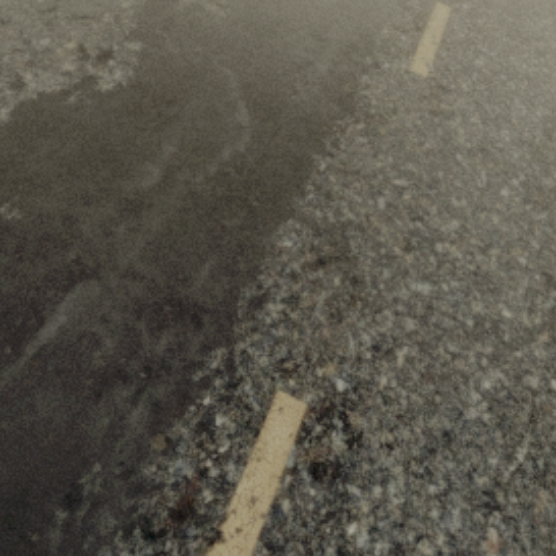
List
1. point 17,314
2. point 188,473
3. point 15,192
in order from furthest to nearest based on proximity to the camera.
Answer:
point 15,192 → point 17,314 → point 188,473

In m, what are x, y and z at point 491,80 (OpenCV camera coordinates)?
(2.05, -1.90, 5.97)

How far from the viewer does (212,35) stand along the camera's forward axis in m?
5.22

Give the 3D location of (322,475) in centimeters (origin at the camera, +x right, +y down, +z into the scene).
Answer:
(23, 96, 330)

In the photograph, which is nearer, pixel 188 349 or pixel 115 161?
pixel 188 349

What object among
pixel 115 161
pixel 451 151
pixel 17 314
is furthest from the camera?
pixel 451 151

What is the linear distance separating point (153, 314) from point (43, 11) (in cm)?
282

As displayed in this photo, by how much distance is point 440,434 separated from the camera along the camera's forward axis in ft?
11.9

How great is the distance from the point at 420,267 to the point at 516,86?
2833 millimetres

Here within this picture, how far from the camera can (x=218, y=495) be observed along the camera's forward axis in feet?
10.2

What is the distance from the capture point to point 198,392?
3387 millimetres

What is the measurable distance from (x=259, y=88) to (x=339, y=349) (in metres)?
2.28

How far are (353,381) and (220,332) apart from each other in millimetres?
778

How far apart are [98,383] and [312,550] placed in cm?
127

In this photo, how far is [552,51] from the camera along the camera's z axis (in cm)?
669

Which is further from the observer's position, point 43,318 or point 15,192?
point 15,192

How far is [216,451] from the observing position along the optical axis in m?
3.24

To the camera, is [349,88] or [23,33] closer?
[23,33]

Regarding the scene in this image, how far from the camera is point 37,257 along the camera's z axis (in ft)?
11.8

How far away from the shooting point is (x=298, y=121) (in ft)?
15.9

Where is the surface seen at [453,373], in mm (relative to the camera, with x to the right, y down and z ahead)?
(1046, 553, 3874)

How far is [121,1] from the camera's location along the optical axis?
522cm

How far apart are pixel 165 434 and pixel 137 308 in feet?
2.35
